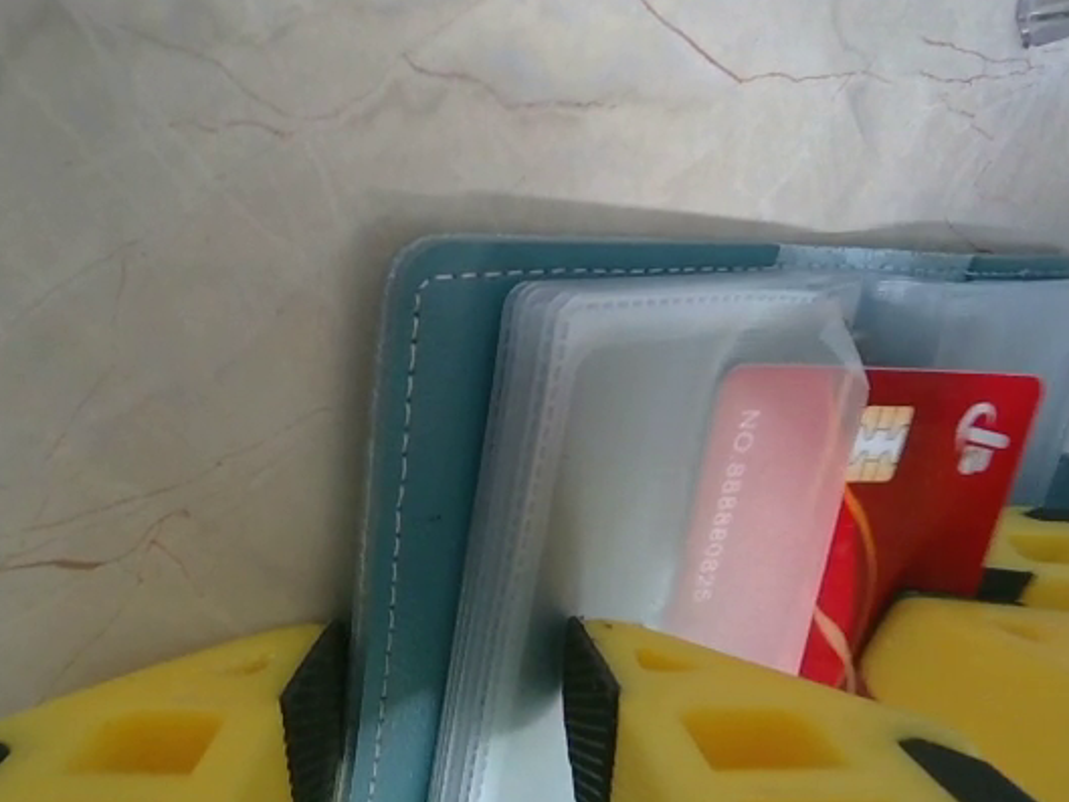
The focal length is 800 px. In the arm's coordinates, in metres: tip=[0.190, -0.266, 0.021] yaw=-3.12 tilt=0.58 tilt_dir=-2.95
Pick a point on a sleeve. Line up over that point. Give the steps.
Sleeve: pixel (659, 421)
Going straight down, the gripper lands at: (452, 660)
Gap right in the image ≈ 0.025 m
Gap up in the image ≈ 0.026 m
Image right, in the arm's axes = (cos(yaw), sin(yaw)) = (cos(-3.12), sin(-3.12)) = (-1.000, -0.022)
Image up, in the arm's axes = (-sin(yaw), cos(yaw)) = (0.022, -1.000)
Move = gap right × image right + gap up × image up = 0.025 × (-1.000, -0.022) + 0.026 × (0.022, -1.000) = (-0.024, -0.027) m
New position = tip + move = (0.190, -0.266) + (-0.024, -0.027) = (0.166, -0.293) m
Distance to move = √((-0.024)² + (-0.027)²) = 0.036 m
Already lined up (within 0.02 m)? 0.036 ≥ 0.02, so no
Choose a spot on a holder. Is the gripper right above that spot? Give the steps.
Holder: pixel (419, 481)
Going straight down, the gripper lands at: (452, 660)
Gap right in the image ≈ -0.003 m
Gap up in the image ≈ 0.023 m
Image right, in the arm's axes = (cos(yaw), sin(yaw)) = (cos(-3.12), sin(-3.12)) = (-1.000, -0.022)
Image up, in the arm's axes = (-sin(yaw), cos(yaw)) = (0.022, -1.000)
Move = gap right × image right + gap up × image up = -0.003 × (-1.000, -0.022) + 0.023 × (0.022, -1.000) = (0.004, -0.023) m
New position = tip + move = (0.190, -0.266) + (0.004, -0.023) = (0.194, -0.289) m
Distance to move = √(0.004² + (-0.023)²) = 0.023 m
Lined up (within 0.02 m)? 0.023 ≥ 0.02, so no
